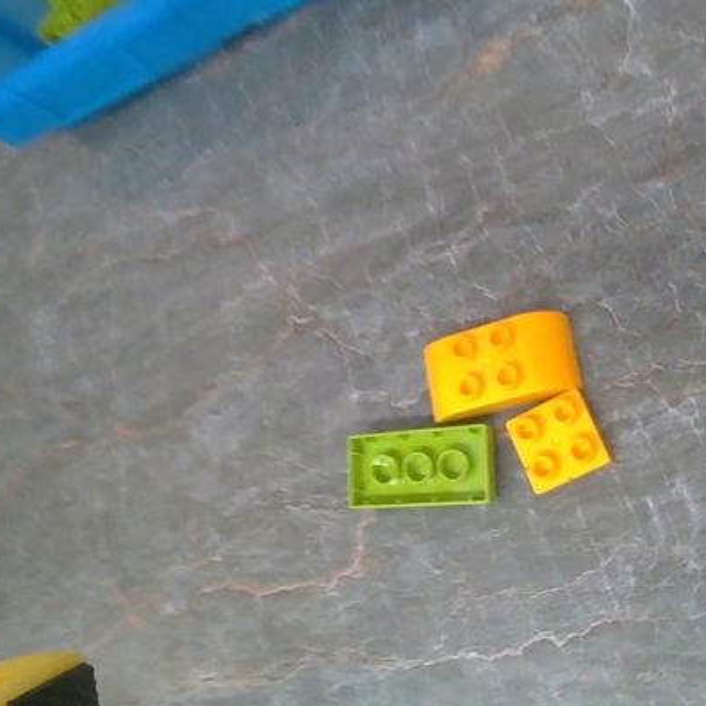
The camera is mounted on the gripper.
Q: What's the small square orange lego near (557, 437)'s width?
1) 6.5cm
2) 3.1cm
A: 2
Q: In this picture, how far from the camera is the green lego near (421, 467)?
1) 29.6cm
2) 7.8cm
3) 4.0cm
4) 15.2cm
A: 1
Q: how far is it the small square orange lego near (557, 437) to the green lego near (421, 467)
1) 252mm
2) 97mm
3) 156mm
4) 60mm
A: 4
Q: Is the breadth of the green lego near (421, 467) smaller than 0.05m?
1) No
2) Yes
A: 2
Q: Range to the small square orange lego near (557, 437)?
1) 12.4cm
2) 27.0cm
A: 2
